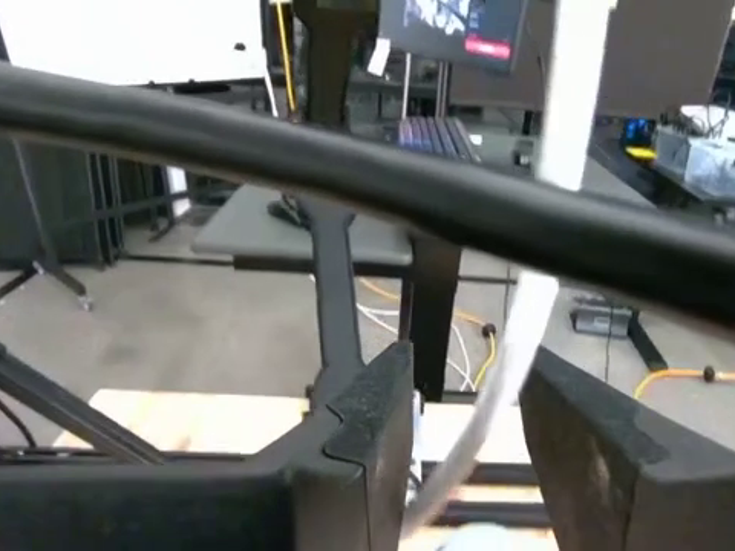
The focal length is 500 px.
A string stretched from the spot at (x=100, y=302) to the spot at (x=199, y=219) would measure 3.4 ft.
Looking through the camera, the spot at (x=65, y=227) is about 8.2 ft away.
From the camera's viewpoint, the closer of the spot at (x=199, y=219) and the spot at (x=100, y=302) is the spot at (x=100, y=302).
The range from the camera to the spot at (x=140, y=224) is 9.5 ft.
